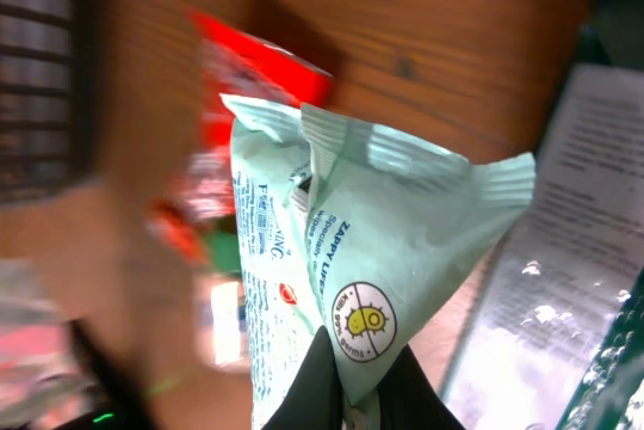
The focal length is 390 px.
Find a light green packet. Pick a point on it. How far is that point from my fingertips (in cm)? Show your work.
Where the fingertips would meet: at (349, 355), depth ≈ 9.5 cm
Light green packet: at (379, 260), depth ≈ 7.2 cm
Forward = object depth - fingertip depth = 7.2 - 9.5 = -2.3 cm
Right of the fingertips ≈ 0.6 cm
Down from the fingertips ≈ -2.6 cm
Distance = √(forward² + right² + down²) = √((-2.3)² + 0.6² + (-2.6)²) = 3.5 cm
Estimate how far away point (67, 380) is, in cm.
56.1
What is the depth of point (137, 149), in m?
0.410
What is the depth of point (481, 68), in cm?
18.1
